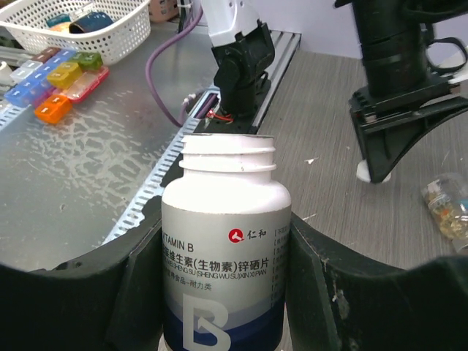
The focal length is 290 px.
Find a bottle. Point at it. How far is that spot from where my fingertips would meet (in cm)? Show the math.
Where the fingertips would meet: at (225, 213), depth ≈ 14.9 cm
Bottle: at (227, 213), depth ≈ 9.0 cm
Forward = object depth - fingertip depth = 9.0 - 14.9 = -5.9 cm
Right of the fingertips ≈ 0.1 cm
Down from the fingertips ≈ -0.7 cm
Total distance = √(forward² + right² + down²) = √((-5.9)² + 0.1² + (-0.7)²) = 5.9 cm
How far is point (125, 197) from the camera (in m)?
0.427
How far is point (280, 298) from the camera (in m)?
0.106
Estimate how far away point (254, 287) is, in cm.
9.6
